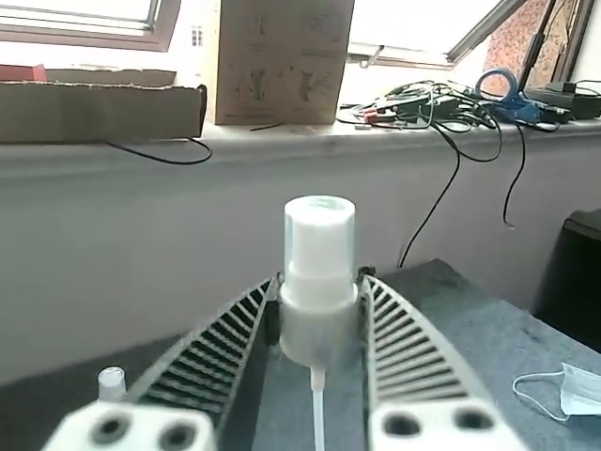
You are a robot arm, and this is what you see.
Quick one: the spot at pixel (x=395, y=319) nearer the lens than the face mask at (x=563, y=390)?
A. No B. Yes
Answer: B
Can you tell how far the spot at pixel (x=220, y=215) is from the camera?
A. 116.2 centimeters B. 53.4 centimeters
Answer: B
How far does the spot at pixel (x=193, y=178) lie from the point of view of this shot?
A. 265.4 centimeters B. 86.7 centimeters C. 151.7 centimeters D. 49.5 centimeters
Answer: D
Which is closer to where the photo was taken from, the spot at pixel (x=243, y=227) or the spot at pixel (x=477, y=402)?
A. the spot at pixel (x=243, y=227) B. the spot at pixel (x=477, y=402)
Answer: B
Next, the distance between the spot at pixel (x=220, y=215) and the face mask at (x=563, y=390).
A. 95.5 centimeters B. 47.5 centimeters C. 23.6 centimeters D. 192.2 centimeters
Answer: B
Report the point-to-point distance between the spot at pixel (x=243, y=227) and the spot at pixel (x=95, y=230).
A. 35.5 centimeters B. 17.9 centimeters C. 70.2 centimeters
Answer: B
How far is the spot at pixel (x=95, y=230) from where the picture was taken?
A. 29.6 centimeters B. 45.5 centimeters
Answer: B
